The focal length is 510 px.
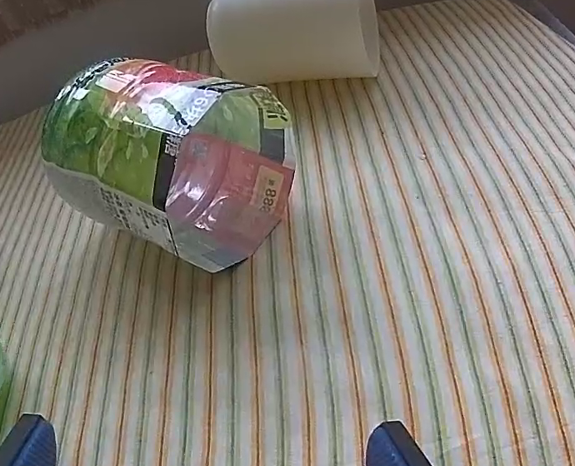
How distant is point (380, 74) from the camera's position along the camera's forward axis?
0.32m

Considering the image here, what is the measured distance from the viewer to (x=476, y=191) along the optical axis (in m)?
0.23

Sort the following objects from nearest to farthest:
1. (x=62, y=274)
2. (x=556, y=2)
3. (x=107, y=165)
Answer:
1. (x=107, y=165)
2. (x=62, y=274)
3. (x=556, y=2)

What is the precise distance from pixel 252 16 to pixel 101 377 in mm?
217

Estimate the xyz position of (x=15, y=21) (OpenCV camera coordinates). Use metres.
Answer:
(-0.236, -0.200, 0.389)

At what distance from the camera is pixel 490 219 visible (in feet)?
0.72

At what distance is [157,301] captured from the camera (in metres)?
0.23

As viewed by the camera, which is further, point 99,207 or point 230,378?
point 99,207

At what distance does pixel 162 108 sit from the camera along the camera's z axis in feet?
0.62

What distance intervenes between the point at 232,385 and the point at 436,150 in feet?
0.51

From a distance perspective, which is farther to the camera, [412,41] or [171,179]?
[412,41]

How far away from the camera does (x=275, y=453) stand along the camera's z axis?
16.8cm

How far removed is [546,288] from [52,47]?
43.3cm

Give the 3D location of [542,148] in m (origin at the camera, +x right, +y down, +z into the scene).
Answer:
(0.133, -0.046, 0.242)

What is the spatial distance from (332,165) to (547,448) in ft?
0.56

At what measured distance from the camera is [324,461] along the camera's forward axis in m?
0.16

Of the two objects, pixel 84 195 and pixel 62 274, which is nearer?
pixel 84 195

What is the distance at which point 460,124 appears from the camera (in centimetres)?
26.6

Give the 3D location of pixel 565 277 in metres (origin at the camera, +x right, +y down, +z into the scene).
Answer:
(0.116, 0.015, 0.189)

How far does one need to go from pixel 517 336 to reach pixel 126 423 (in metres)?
0.16

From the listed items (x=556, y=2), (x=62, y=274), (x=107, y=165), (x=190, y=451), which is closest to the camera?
(x=190, y=451)

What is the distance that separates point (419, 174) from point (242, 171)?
0.09 metres

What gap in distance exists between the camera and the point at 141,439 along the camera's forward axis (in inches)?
7.08
